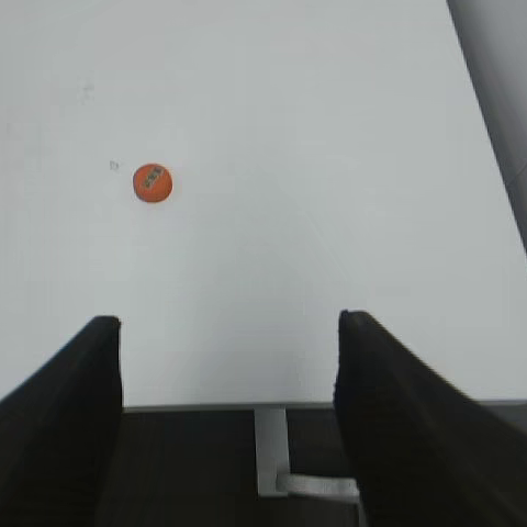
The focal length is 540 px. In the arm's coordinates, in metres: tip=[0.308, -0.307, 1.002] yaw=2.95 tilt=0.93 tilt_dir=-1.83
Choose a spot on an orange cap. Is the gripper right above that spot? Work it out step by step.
Orange cap: pixel (150, 180)
Where the gripper would land: (192, 473)
Gap right in the image: about -0.036 m
Gap up in the image: about 0.200 m
Image right, in the arm's axes = (cos(yaw), sin(yaw)) = (cos(2.95), sin(2.95)) = (-0.982, 0.190)
Image up, in the arm's axes = (-sin(yaw), cos(yaw)) = (-0.190, -0.982)
Move = gap right * image right + gap up * image up = -0.036 * (-0.982, 0.190) + 0.200 * (-0.190, -0.982) = (-0.003, -0.203) m
Goal = tip + move = (0.308, -0.307) + (-0.003, -0.203) = (0.305, -0.510) m
Distance to move = sqrt((-0.003)^2 + (-0.203)^2) = 0.203 m
Lined up (within 0.02 m)? 0.203 >= 0.02, so no
